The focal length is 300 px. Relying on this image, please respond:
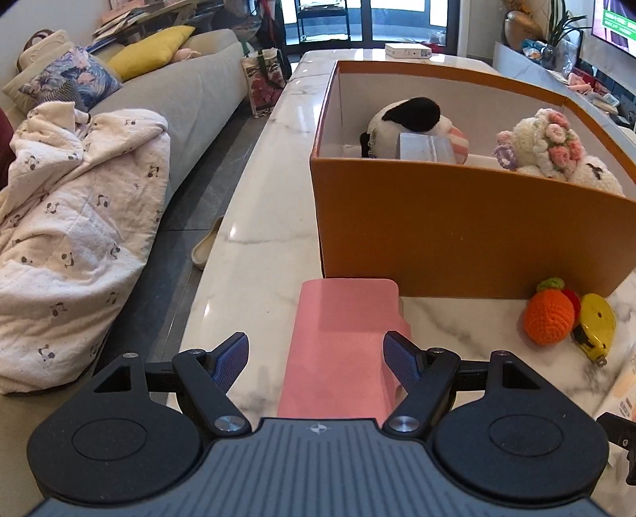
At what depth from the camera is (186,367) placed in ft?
0.28

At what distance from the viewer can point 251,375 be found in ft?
0.57

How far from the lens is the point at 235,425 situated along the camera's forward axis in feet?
0.20

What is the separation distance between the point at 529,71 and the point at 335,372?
6.901 feet

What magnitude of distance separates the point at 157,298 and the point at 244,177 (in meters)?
0.52

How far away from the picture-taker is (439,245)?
0.515 ft

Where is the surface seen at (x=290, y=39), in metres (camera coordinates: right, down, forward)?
(-0.206, -1.830, 1.882)

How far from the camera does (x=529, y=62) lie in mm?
1148

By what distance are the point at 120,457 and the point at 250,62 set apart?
1.37m

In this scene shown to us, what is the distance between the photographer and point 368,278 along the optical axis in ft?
0.61

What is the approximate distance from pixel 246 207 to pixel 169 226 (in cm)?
68.1

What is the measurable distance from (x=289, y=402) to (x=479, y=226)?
13.9 centimetres

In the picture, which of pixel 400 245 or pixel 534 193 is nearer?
pixel 534 193

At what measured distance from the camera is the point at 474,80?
0.23 m

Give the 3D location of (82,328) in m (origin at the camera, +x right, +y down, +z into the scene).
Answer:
(-0.389, 0.102, 0.375)

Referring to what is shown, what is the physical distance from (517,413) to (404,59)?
77.8 centimetres

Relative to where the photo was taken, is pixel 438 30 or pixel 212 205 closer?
pixel 212 205

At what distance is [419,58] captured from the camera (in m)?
0.59

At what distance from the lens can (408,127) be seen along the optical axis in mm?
222

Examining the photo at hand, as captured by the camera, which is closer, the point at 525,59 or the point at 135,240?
the point at 135,240

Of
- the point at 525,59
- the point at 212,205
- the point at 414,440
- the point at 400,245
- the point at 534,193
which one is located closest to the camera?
the point at 414,440

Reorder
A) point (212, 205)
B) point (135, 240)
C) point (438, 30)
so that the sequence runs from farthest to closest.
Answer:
point (438, 30) > point (212, 205) > point (135, 240)

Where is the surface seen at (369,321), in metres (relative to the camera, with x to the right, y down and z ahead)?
(0.031, 0.031, 0.169)
